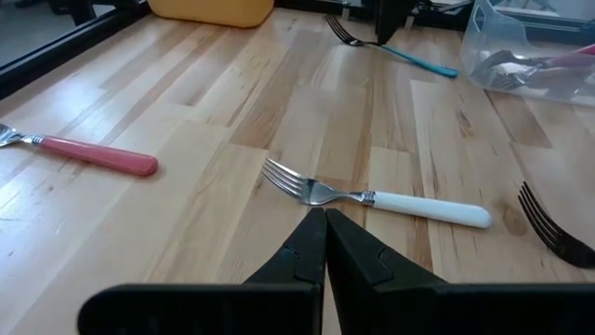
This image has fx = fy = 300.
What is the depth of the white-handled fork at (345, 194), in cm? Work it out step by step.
Physical size ≈ 16.8 cm
Edges: (265, 176), (488, 226)
Apparent size = √((488 − 265)² + (226 − 176)²) = 229 px
Distance from the camera = focal length × physical size / apparent size = 300 × 16.8 / 229 = 22.0 cm
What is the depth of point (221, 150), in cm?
26.2
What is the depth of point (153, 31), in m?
0.435
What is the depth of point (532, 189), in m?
0.249
